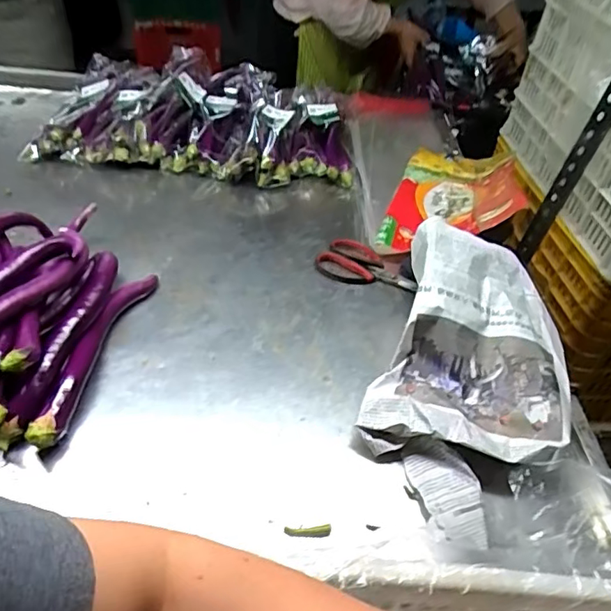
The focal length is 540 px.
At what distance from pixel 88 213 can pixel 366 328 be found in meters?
0.437

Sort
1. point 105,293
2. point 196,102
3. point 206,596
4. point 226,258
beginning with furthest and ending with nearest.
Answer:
point 196,102, point 226,258, point 105,293, point 206,596

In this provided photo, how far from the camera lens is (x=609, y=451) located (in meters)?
1.161

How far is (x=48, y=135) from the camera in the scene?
38.03 inches

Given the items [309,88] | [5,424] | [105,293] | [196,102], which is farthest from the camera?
[309,88]

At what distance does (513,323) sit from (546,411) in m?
0.118

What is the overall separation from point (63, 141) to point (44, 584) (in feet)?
3.009

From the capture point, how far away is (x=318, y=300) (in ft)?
2.545

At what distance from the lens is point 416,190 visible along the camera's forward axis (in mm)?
994

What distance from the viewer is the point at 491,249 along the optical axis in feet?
2.347

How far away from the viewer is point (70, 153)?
969 mm

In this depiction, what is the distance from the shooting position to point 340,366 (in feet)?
2.234

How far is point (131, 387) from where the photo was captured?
632 millimetres

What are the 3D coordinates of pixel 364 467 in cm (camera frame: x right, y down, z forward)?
(6.3, 17.5, 58.1)

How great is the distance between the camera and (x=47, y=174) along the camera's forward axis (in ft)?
3.350

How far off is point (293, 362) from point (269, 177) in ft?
1.407

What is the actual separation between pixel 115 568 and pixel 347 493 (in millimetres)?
334

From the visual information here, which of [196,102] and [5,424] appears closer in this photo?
[5,424]

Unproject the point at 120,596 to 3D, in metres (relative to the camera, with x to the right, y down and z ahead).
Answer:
(-0.092, 0.144, 0.265)

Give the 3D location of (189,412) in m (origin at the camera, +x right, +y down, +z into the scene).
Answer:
(-0.133, 0.124, 0.620)

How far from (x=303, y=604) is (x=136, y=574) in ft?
0.289

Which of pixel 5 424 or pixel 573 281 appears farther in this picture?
pixel 573 281

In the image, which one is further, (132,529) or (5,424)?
(5,424)
